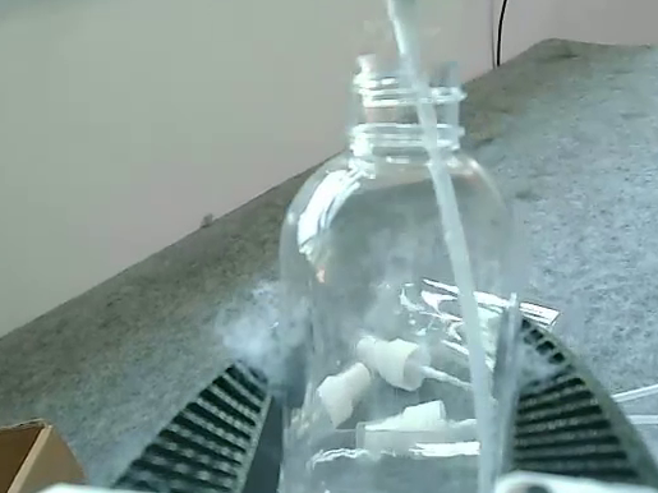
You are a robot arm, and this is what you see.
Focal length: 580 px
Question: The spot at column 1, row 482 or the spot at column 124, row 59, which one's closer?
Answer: the spot at column 1, row 482

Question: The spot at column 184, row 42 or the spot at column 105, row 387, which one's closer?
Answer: the spot at column 105, row 387

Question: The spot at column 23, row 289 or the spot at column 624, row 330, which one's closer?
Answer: the spot at column 624, row 330

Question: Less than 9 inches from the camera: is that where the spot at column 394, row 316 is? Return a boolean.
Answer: true

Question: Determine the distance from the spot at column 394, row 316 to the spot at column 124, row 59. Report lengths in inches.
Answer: 15.9 inches

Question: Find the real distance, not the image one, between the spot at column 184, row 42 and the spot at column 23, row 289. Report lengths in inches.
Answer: 8.9 inches

